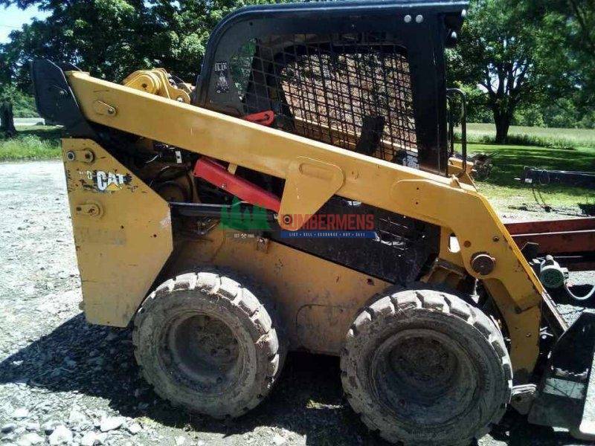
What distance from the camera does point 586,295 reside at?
348cm

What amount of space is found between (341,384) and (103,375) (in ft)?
5.76

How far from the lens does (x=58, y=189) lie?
10.7 metres

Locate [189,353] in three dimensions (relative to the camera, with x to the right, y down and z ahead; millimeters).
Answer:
(-745, 899, 3170)

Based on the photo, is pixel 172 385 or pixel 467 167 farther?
pixel 467 167

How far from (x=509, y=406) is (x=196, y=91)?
2.97 metres

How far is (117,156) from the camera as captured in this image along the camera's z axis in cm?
320

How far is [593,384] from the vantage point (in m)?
3.46

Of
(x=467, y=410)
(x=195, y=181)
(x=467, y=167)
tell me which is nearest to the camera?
(x=467, y=410)

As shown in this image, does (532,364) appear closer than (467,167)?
Yes

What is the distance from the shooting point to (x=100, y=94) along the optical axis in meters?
3.00

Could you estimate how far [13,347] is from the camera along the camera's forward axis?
3781mm

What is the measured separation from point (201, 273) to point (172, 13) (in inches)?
770

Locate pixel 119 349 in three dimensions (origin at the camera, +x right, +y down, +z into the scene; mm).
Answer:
(-1451, 1033, 3750)

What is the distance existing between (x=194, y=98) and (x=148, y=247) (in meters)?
1.06

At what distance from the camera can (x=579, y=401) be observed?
2752 mm

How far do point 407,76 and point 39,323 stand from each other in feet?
12.4

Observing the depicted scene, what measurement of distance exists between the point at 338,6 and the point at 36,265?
15.7 feet

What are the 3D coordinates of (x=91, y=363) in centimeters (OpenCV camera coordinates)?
(-159, 109, 355)

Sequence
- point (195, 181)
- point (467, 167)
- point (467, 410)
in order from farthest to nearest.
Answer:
point (467, 167), point (195, 181), point (467, 410)

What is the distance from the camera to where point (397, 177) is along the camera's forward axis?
269 cm

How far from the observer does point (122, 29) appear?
19094 millimetres

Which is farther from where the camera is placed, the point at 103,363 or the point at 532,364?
the point at 103,363
